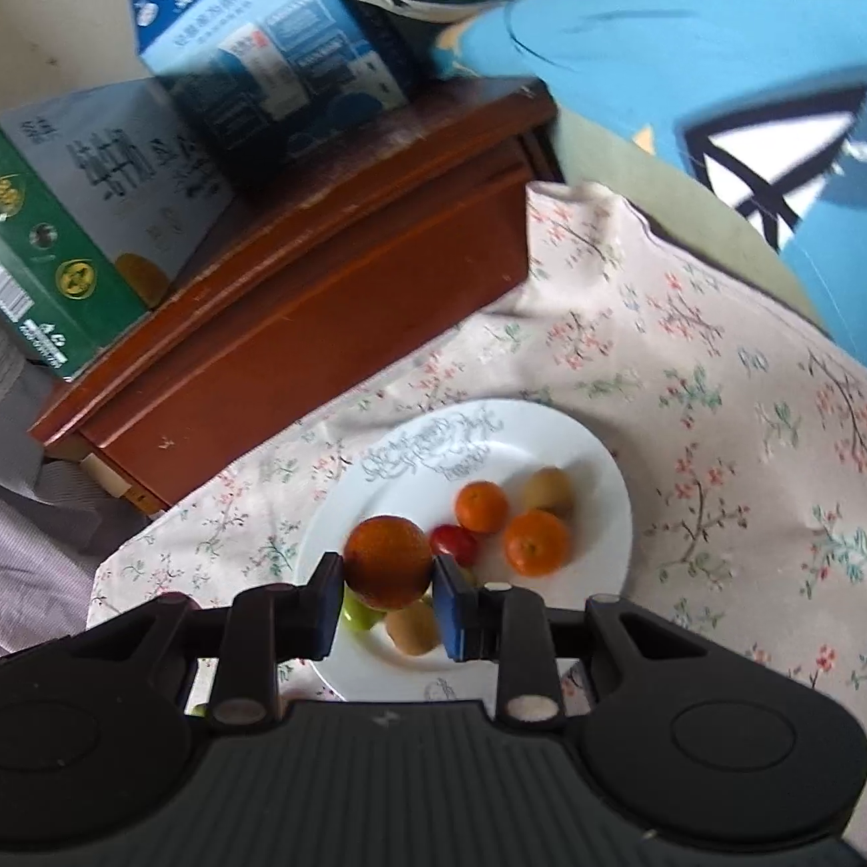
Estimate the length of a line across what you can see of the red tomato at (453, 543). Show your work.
Real span ≈ 2.8 cm
Endpoints: (431, 533), (477, 554)
Span in the image = √((477 − 431)² + (554 − 533)²) = 51 px
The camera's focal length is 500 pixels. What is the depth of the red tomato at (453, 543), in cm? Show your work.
Depth = focal length × real span ÷ span in the image = 500 × 2.8 ÷ 51 = 27.5 cm
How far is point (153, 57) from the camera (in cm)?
38.5
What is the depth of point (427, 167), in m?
0.280
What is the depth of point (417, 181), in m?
0.287
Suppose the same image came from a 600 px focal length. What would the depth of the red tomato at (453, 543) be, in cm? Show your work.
Depth = focal length × real span ÷ span in the image = 600 × 2.8 ÷ 51 = 32.9 cm
